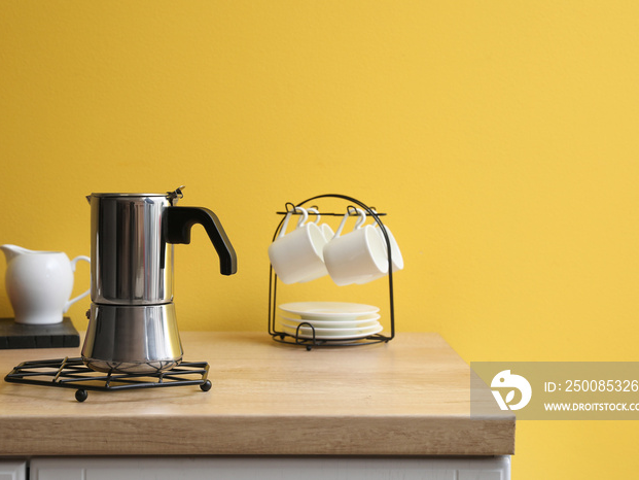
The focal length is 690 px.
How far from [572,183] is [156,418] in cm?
104

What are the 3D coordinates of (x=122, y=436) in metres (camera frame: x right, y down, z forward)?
(-0.23, 0.23, 0.79)

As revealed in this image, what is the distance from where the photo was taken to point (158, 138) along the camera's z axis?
4.67 ft

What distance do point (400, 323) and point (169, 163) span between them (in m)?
0.60

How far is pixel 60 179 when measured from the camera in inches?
55.6

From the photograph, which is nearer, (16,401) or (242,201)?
(16,401)

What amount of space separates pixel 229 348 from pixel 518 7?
0.92m

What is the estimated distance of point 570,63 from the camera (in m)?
1.45

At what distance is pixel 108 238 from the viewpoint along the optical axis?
910 millimetres

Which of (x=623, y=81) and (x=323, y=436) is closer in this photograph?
(x=323, y=436)

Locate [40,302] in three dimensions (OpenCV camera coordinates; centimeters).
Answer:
(-52, 12, 128)

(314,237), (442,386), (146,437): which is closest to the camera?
(146,437)

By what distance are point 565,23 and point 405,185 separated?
0.48 m

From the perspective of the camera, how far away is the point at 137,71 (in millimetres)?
1415

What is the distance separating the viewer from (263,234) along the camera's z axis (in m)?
1.45

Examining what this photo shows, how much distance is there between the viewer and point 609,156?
4.78 ft

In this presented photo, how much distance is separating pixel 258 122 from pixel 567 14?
686 mm

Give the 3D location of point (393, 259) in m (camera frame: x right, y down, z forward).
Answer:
(0.14, 0.03, 1.26)

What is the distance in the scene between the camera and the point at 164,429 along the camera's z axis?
2.59ft

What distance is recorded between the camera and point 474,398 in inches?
34.6

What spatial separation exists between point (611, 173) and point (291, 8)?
2.48 feet

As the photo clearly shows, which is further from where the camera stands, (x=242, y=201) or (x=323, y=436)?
(x=242, y=201)

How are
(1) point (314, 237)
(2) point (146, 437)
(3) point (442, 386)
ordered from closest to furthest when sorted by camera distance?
(2) point (146, 437), (3) point (442, 386), (1) point (314, 237)
